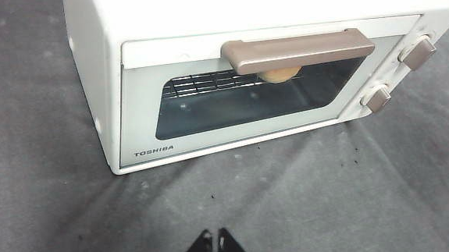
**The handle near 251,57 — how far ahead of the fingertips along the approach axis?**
152 mm.

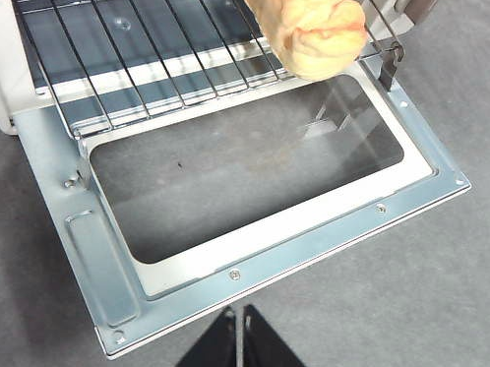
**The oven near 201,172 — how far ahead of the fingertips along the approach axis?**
220 mm.

